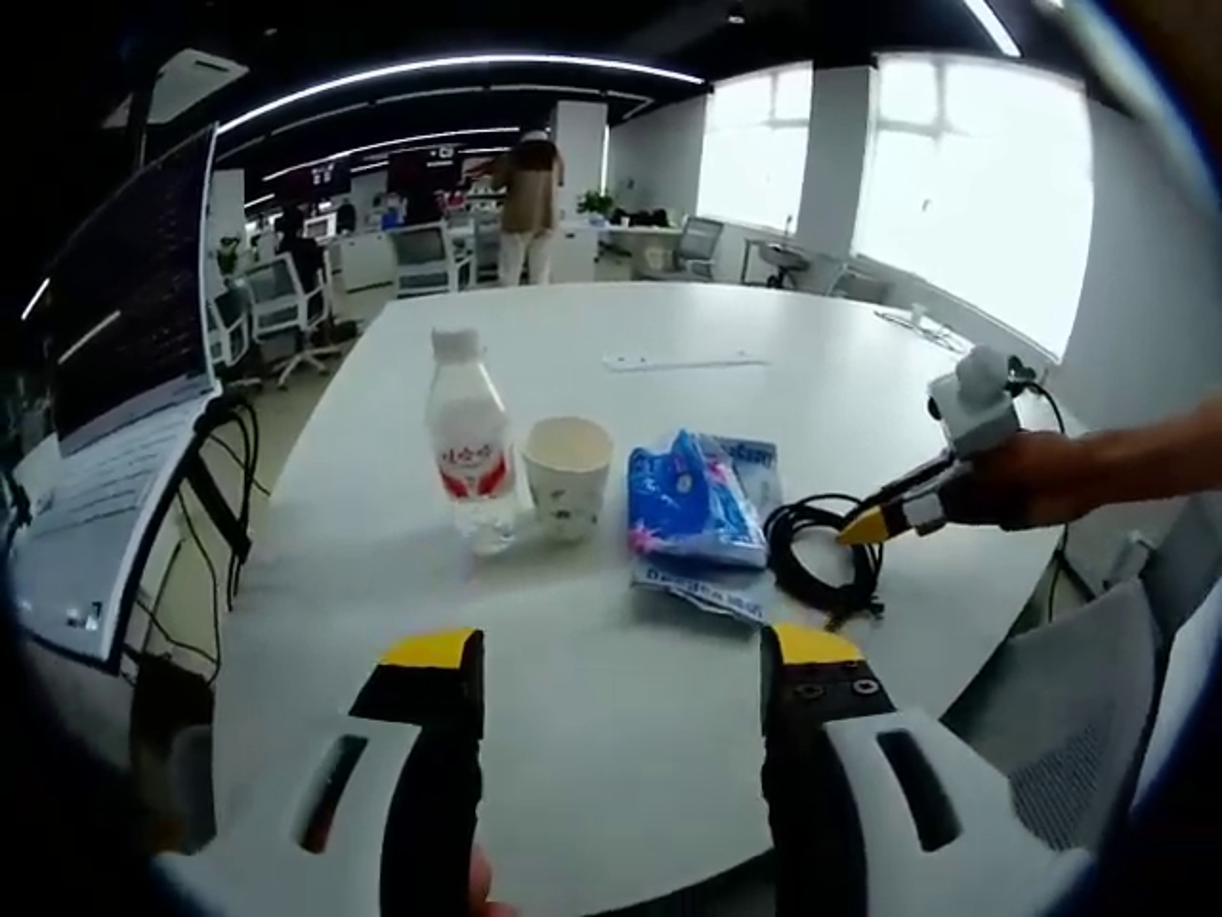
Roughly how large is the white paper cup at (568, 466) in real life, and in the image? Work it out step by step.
Real size ≈ 9.6 cm
Opposite edges: (568, 417), (568, 541)
Apparent size = 541 - 417 = 124 px
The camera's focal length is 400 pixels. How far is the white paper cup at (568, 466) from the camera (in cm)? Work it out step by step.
Distance = focal length × real size / apparent size = 400 × 9.6 / 124 = 31.0 cm
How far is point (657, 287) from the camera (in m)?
1.070
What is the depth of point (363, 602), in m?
0.238
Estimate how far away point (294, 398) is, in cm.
193.5
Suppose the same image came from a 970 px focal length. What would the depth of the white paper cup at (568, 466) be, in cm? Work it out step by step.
Distance = focal length × real size / apparent size = 970 × 9.6 / 124 = 75.1 cm
